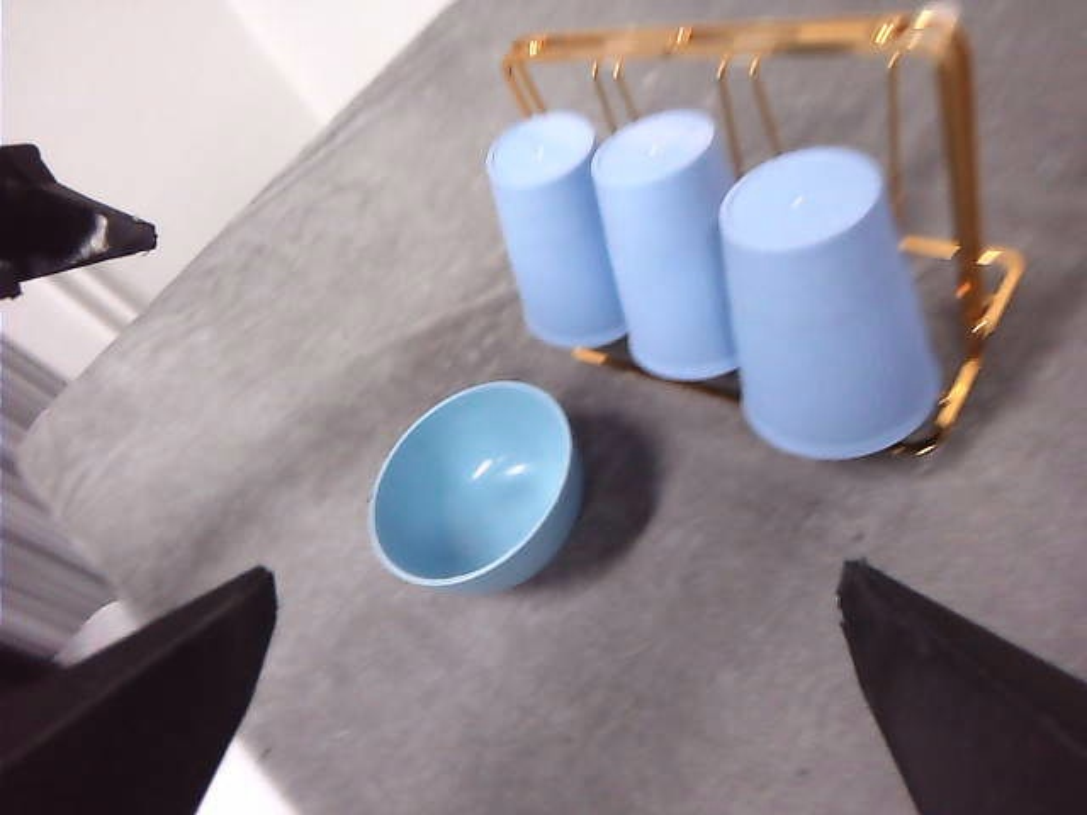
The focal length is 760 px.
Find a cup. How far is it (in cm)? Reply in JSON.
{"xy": [839, 372], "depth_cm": 29.5}
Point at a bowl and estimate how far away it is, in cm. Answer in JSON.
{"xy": [478, 488], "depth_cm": 44.3}
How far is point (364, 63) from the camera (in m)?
1.305
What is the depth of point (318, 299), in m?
0.685
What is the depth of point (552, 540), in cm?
37.5
